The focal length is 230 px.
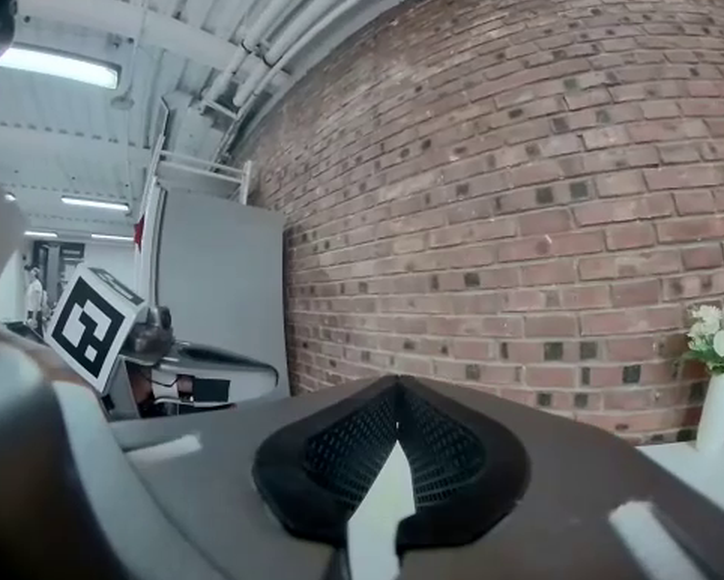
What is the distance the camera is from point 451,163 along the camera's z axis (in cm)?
52.6

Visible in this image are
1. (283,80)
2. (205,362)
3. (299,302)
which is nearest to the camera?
(205,362)

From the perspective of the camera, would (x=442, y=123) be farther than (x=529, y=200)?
Yes

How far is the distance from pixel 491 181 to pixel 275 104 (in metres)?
1.733

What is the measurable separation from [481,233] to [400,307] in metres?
0.307

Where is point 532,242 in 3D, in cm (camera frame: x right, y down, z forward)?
(37.2, -10.1, 40.4)

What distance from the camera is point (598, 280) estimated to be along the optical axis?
311 mm

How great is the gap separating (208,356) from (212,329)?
697 millimetres

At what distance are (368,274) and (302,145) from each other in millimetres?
821

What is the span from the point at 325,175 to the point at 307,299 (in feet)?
1.751

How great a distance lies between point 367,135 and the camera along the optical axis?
0.733 meters

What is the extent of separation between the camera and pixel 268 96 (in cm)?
141.7

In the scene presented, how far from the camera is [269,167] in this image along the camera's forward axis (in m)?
1.292

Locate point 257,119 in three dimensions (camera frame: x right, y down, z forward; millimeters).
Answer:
(-944, -1404, 1589)

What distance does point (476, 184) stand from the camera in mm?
482

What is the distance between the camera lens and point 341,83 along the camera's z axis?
85.2 cm

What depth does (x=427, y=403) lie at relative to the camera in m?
0.081

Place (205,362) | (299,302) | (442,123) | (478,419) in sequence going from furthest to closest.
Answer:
(299,302), (442,123), (205,362), (478,419)

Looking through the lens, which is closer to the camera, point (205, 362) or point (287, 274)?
point (205, 362)

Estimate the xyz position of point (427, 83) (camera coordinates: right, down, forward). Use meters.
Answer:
(0.188, -0.681, 0.554)

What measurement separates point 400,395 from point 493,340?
0.479 metres

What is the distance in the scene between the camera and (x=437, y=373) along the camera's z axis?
0.577m

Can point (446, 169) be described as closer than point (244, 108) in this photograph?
Yes
